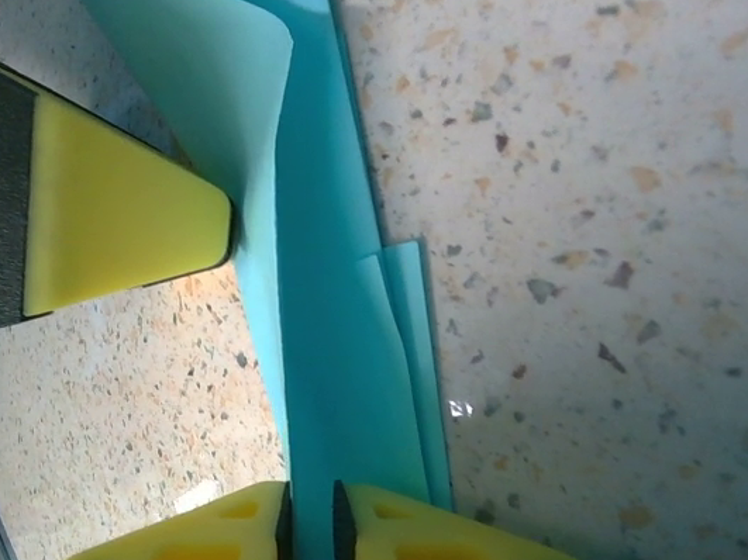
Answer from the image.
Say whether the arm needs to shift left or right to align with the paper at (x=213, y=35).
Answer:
left
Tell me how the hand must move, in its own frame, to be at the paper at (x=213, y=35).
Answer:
2.1 cm left, 7.2 cm up, 6.0 cm forward
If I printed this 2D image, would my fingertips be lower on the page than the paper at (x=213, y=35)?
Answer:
yes
